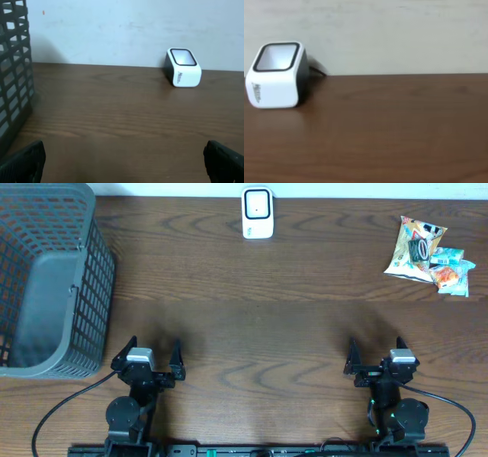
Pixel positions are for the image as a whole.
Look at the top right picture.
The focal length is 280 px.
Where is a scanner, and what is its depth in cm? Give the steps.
Position in the image: (277, 75)
Edges: (246, 74), (308, 74)
Apparent size = 308 - 246 = 62 px
True size ~ 10.8 cm
Distance from the camera = focal length * true size / apparent size = 280 * 10.8 / 62 = 48.8 cm
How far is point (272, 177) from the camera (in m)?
0.352
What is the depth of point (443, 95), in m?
0.527
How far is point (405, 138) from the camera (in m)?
0.414
